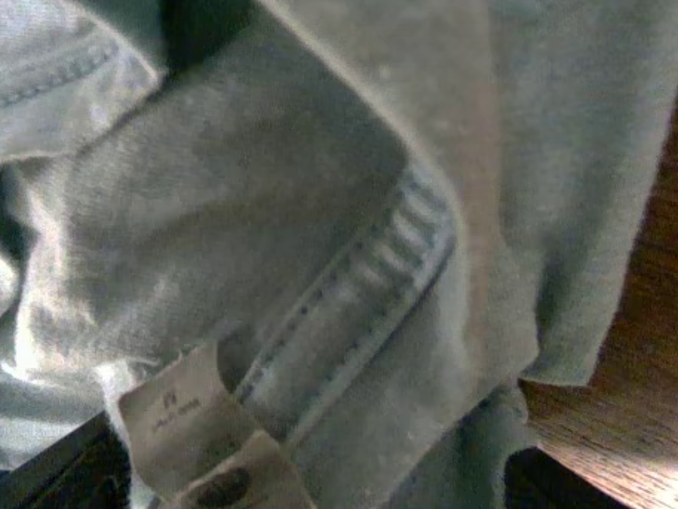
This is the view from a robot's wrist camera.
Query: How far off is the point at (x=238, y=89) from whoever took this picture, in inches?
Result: 2.6 in.
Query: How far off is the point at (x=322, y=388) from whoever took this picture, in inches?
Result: 2.8 in.
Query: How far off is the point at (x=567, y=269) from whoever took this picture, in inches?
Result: 2.7 in.
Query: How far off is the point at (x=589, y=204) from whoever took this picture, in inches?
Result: 2.6 in.
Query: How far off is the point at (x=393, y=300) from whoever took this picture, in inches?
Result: 2.7 in.
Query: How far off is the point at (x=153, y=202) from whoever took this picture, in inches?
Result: 2.8 in.
